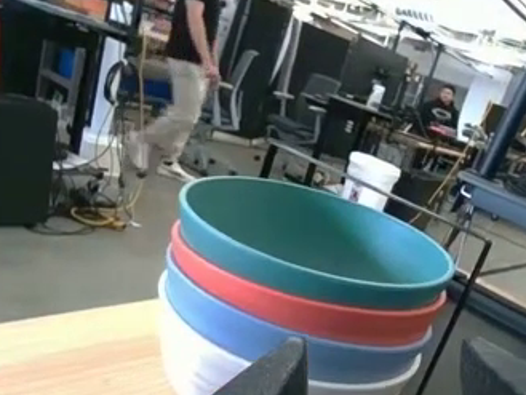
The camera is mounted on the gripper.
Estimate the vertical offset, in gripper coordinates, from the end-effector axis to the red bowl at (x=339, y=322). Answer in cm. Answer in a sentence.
It's 4.0cm down.
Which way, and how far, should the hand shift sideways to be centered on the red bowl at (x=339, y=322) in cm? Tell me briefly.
1.0cm left or so.
